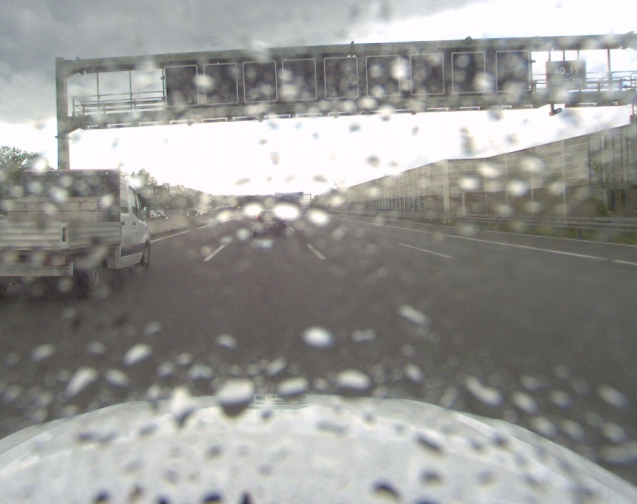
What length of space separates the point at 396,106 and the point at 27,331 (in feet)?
62.5

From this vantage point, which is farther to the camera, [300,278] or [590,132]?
[590,132]

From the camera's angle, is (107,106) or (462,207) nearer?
(107,106)

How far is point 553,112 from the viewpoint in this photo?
25.1 meters

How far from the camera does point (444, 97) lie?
73.3 ft

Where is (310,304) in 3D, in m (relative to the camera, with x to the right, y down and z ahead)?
(-0.18, 0.80, 7.94)

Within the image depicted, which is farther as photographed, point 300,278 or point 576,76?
point 576,76

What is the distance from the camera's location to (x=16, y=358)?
4959 millimetres

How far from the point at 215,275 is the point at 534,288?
6360 mm

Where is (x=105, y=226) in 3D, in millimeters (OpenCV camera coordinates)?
(-3998, -464, 8885)

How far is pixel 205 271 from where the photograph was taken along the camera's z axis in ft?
38.5

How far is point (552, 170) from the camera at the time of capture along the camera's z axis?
119ft

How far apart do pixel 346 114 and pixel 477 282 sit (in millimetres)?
15185

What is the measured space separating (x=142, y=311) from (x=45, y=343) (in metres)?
1.85

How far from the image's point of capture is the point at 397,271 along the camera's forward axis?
11788mm

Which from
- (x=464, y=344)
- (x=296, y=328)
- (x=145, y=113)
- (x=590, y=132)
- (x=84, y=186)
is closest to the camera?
(x=464, y=344)

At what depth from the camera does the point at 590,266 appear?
42.2ft

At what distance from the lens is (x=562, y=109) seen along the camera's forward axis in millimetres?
24604

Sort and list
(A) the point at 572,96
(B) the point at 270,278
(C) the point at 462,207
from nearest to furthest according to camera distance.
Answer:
1. (B) the point at 270,278
2. (A) the point at 572,96
3. (C) the point at 462,207

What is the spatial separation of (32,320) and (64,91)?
17.9 meters

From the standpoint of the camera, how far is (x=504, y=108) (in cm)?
2440

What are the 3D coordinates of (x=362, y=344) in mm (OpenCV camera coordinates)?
(441, 988, 5744)

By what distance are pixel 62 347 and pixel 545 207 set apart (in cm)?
3483
